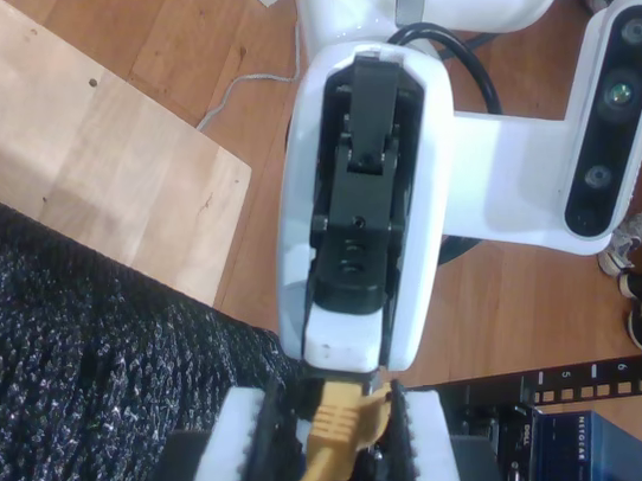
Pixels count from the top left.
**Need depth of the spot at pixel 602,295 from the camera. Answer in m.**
2.631 meters

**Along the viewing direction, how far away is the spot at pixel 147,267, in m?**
0.643 meters

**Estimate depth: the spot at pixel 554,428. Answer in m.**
0.517 meters

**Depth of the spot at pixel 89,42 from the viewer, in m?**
1.521 meters

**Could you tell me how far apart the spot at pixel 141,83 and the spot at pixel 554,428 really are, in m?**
1.294 meters

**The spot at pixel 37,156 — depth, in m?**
0.595 meters

